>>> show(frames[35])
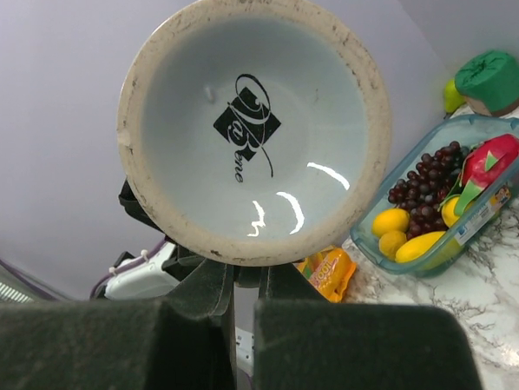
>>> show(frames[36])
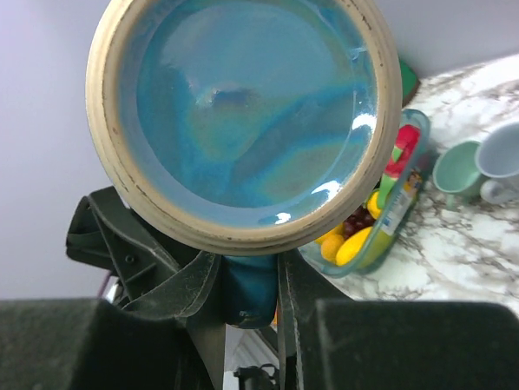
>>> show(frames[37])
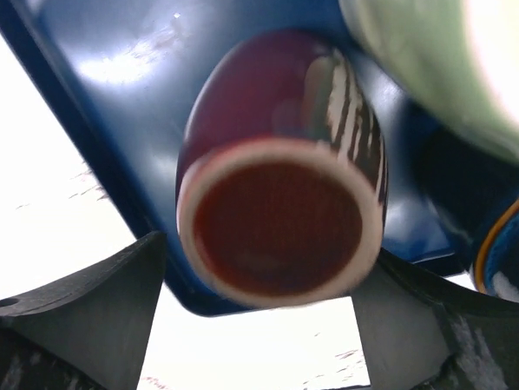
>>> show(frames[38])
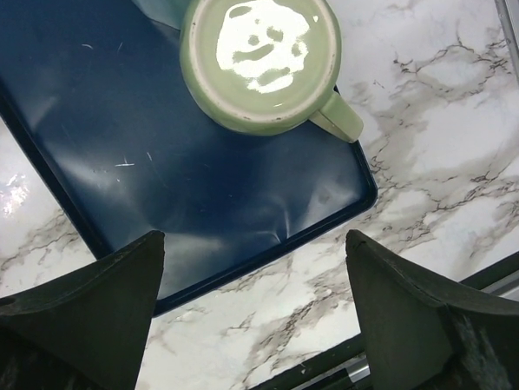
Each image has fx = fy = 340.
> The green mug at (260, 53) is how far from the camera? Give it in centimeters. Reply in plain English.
16.3 centimeters.
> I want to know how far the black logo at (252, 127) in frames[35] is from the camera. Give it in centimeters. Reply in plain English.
Maybe 9.5 centimeters.
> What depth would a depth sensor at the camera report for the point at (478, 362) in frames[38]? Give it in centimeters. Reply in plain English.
About 5.6 centimeters.
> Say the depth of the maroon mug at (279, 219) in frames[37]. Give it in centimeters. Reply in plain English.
Its depth is about 8.7 centimeters.
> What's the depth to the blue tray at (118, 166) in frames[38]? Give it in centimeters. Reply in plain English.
About 25.3 centimeters from the camera.
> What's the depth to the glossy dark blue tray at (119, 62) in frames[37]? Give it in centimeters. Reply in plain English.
The depth is 14.0 centimeters.
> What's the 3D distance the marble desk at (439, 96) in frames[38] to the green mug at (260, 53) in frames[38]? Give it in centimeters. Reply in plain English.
About 17.5 centimeters.
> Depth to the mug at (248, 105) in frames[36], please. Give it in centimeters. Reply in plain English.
The depth is 9.8 centimeters.
